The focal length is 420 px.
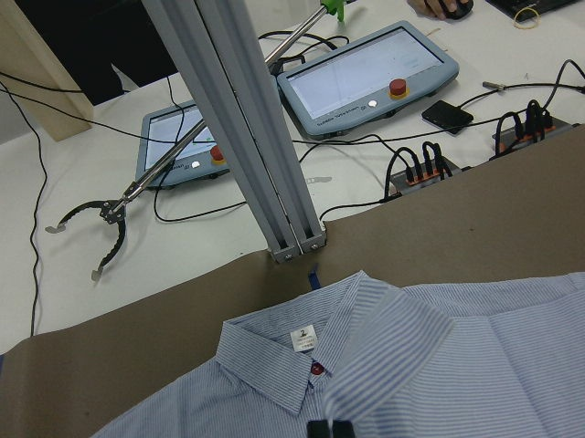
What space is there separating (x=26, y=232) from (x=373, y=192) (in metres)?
0.670

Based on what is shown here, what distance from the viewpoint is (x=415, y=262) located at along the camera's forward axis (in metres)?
0.464

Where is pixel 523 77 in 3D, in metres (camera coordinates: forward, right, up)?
(0.746, 0.406, 0.249)

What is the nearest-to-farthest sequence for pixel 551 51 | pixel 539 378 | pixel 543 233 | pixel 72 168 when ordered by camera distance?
1. pixel 539 378
2. pixel 543 233
3. pixel 551 51
4. pixel 72 168

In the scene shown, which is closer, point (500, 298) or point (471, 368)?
point (471, 368)

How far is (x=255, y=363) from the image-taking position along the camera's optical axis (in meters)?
0.436

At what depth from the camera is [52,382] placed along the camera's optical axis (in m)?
0.482

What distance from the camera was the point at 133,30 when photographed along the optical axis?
1.250 metres

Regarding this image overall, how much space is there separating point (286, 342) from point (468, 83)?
59.6 cm

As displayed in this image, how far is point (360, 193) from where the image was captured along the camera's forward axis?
0.678 metres

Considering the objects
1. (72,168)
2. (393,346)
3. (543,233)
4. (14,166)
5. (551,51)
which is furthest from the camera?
(14,166)

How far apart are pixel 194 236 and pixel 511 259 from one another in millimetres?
478

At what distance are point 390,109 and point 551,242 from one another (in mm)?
385

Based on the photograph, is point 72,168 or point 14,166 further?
point 14,166

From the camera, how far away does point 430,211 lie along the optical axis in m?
0.499

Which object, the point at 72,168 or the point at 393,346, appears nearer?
the point at 393,346

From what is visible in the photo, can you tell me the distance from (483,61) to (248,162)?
0.625 metres

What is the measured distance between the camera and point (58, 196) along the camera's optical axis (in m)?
0.869

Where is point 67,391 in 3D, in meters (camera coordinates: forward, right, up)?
(0.472, -0.253, -0.195)

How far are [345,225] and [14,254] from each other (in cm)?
65.7

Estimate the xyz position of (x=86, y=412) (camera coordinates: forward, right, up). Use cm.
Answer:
(45.1, -22.2, -20.9)

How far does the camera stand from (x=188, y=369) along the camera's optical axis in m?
0.454

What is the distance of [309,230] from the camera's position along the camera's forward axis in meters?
0.479
